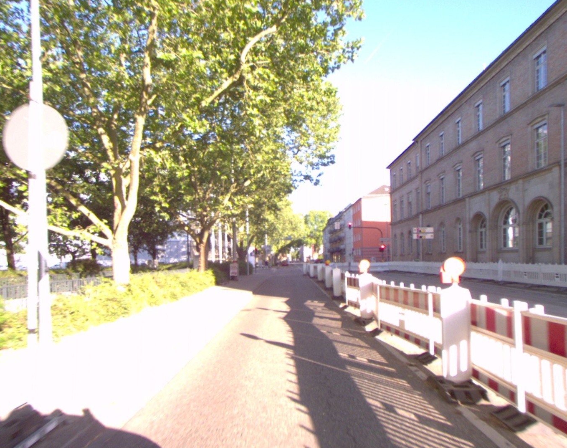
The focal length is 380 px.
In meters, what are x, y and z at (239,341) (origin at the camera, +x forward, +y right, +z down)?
(7.97, -0.98, 2.57)

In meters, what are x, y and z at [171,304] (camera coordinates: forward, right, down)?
(13.11, -4.08, 2.93)

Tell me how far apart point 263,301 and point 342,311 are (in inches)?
185

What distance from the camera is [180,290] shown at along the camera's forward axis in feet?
49.7

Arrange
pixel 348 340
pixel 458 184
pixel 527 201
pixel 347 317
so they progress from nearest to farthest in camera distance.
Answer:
1. pixel 348 340
2. pixel 347 317
3. pixel 527 201
4. pixel 458 184

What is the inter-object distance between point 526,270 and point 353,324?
13823 millimetres

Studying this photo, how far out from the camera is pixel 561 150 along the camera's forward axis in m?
20.7

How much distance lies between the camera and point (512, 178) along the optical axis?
25.0m

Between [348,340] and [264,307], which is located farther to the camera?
[264,307]

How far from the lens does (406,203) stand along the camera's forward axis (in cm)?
4681

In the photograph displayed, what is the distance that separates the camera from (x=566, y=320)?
1039cm

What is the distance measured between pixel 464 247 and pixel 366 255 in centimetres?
3775

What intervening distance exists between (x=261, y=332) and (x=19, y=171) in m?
6.83

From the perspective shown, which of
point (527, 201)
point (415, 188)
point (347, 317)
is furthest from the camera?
point (415, 188)

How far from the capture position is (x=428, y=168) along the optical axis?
38816 millimetres

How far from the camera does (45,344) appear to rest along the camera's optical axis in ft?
21.2

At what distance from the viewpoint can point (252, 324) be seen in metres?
10.2

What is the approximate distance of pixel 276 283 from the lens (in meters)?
26.7

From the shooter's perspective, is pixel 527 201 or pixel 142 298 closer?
pixel 142 298

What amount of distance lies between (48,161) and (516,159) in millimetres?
26674

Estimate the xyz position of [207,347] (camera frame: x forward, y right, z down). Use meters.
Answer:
(7.50, -1.58, 2.56)

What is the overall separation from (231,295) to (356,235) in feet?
199

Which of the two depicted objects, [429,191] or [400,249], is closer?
[429,191]
